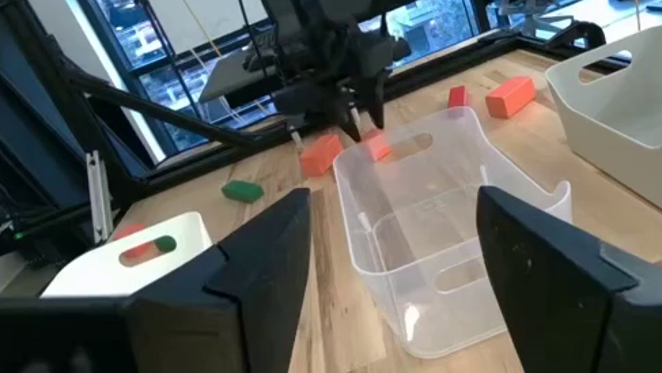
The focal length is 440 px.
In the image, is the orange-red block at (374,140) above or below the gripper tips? Above.
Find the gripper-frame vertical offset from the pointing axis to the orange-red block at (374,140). 4.2 in down.
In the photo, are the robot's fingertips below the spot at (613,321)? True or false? False.
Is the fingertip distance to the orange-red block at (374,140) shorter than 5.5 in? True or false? False.
